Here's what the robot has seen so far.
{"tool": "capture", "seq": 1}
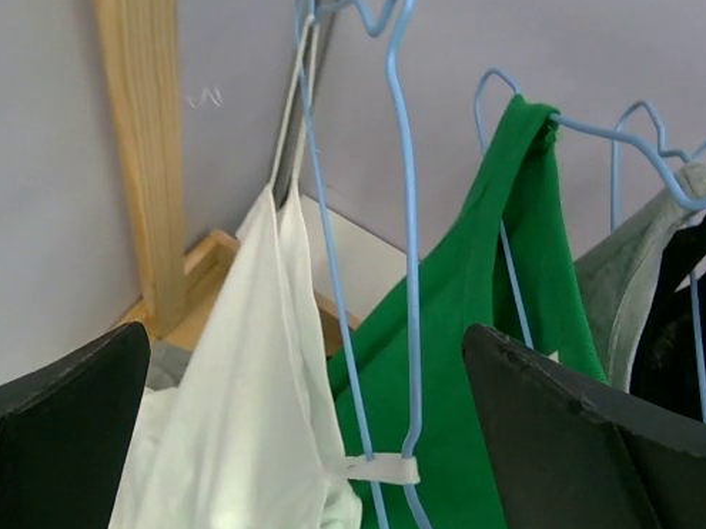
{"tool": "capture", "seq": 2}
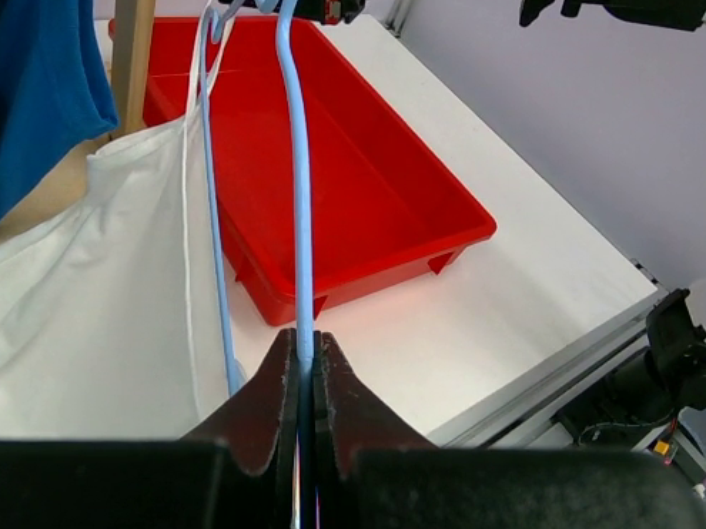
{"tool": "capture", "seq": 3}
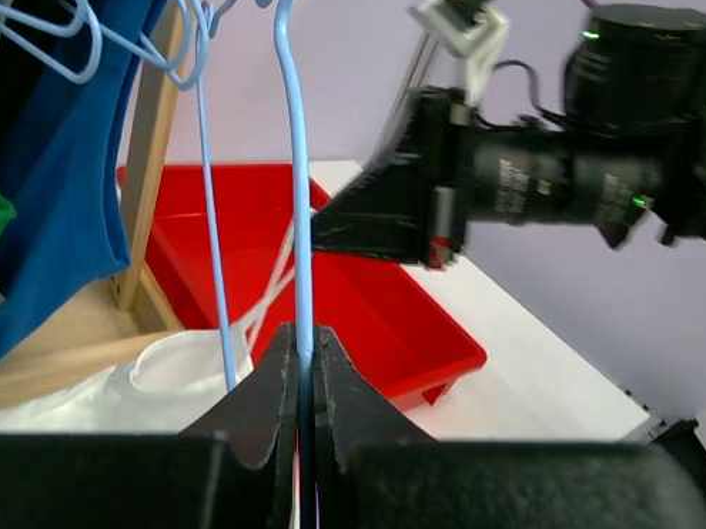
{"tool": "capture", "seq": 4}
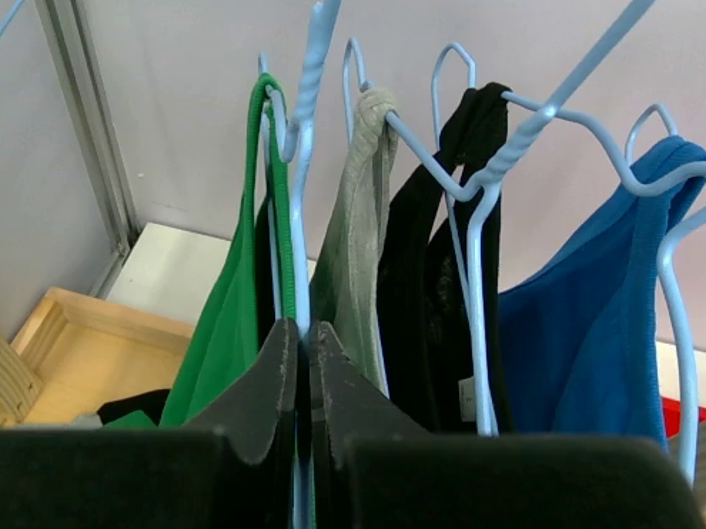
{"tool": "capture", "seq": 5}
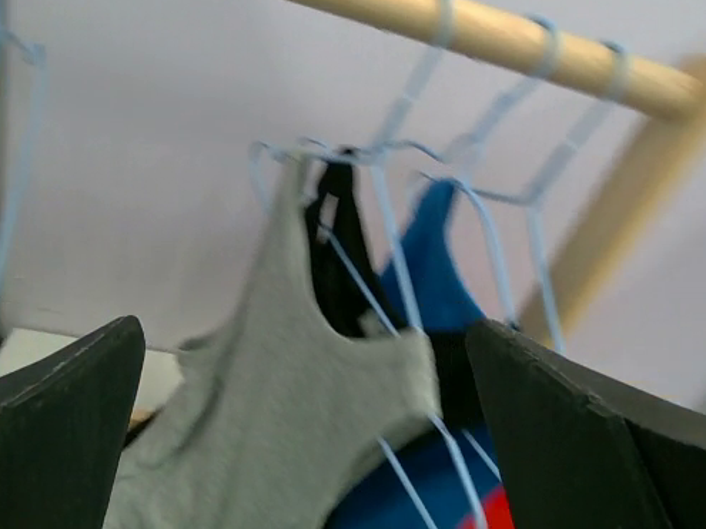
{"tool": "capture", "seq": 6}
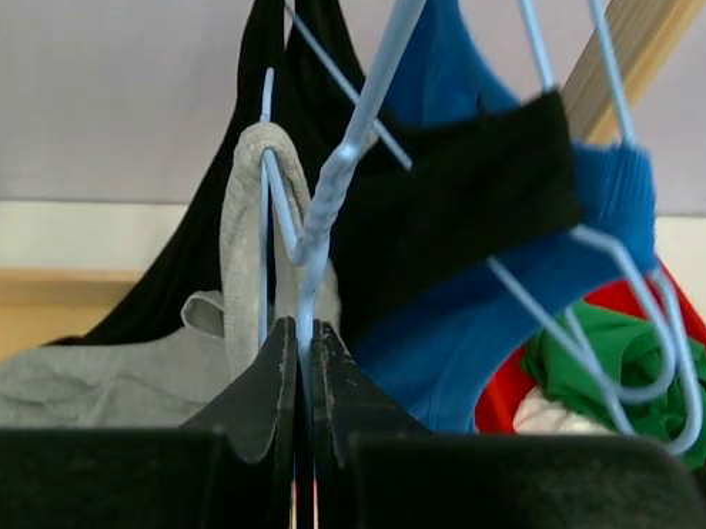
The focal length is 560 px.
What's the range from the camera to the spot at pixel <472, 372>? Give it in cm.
About 29.0 cm
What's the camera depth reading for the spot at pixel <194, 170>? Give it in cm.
About 70.6 cm
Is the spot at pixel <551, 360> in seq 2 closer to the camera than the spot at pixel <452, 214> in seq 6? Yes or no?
No
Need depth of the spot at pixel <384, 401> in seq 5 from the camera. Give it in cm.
About 31.1 cm
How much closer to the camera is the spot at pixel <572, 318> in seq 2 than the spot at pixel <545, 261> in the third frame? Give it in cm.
26.8 cm
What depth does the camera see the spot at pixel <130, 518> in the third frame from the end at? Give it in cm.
About 3.0 cm
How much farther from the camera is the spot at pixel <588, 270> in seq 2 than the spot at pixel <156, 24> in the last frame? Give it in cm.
21.4 cm
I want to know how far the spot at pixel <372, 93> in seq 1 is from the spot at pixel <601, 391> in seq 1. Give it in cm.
About 57.5 cm
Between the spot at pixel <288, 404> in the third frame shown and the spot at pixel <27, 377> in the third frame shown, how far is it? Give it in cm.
About 45.4 cm
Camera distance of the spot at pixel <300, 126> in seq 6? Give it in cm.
About 31.8 cm
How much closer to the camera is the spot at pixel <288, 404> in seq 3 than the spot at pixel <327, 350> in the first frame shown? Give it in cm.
58.5 cm
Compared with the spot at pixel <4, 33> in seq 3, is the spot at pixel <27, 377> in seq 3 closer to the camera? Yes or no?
No
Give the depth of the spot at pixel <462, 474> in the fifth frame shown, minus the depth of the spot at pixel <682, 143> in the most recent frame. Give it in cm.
-55.6 cm
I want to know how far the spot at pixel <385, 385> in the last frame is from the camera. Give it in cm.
About 34.3 cm
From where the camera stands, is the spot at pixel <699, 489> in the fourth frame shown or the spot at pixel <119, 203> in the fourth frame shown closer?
The spot at pixel <699, 489> in the fourth frame shown
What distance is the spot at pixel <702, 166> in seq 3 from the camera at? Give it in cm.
About 31.4 cm
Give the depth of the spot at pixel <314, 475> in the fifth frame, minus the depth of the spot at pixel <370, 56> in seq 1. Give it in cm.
-22.1 cm
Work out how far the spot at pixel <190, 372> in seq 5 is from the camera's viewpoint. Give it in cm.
About 52.8 cm
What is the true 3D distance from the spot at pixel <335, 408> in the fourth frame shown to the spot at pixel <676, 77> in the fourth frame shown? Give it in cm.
About 49.1 cm
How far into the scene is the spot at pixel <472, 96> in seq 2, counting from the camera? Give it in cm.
About 103.1 cm
